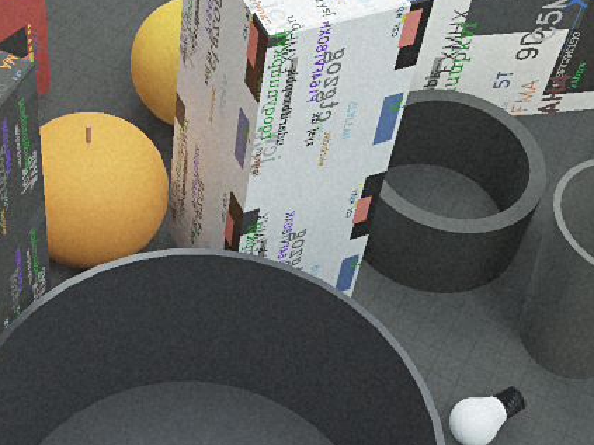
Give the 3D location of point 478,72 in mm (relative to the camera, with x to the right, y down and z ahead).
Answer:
(95, -79, 620)

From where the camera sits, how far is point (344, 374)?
1.553 feet

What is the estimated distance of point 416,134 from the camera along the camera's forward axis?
605mm

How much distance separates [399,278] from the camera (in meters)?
0.571

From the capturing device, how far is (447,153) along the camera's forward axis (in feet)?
2.025

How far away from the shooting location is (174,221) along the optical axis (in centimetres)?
56.1

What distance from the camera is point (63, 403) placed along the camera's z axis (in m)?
0.489

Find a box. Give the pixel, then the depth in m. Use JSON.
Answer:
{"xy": [291, 79], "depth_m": 0.414}

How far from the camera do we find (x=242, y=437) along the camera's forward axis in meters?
0.506

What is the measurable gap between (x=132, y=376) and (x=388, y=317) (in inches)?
5.05

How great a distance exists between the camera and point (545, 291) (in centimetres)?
51.8

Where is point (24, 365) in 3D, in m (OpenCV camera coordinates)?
(-0.103, 0.054, 0.442)
